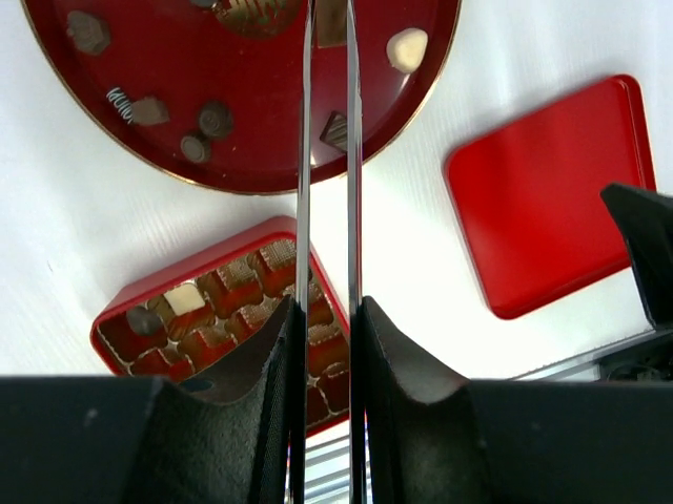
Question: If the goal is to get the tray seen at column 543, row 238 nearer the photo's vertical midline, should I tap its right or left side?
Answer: right

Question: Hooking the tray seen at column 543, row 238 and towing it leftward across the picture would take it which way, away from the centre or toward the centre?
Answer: toward the centre

